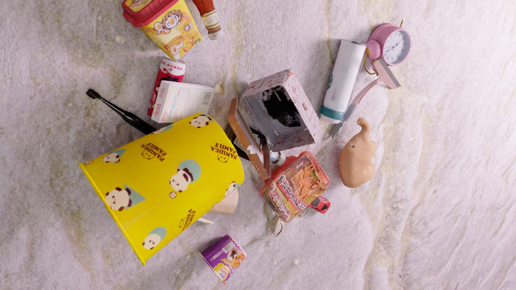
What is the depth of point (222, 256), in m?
0.983
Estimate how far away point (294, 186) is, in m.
1.012
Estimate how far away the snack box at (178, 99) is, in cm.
80.6
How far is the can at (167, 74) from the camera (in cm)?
80.1
